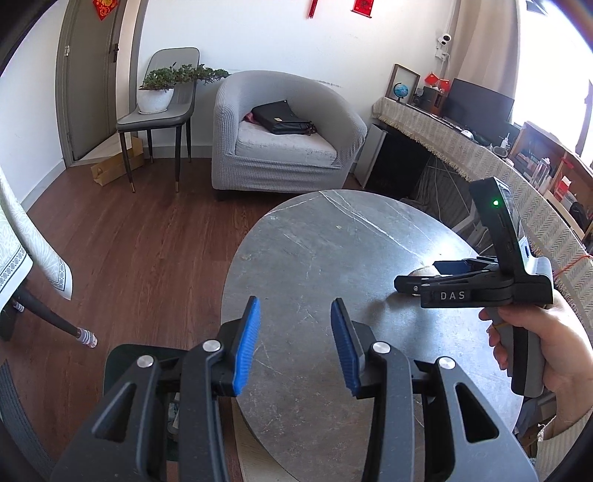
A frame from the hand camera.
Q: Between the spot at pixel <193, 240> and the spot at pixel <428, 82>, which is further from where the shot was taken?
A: the spot at pixel <428, 82>
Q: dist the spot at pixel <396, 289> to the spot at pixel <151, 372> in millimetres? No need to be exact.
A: 233 millimeters
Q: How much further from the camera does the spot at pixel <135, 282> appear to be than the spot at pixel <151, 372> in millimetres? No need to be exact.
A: 641 millimeters
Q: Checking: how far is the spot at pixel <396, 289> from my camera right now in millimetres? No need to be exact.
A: 228 millimeters
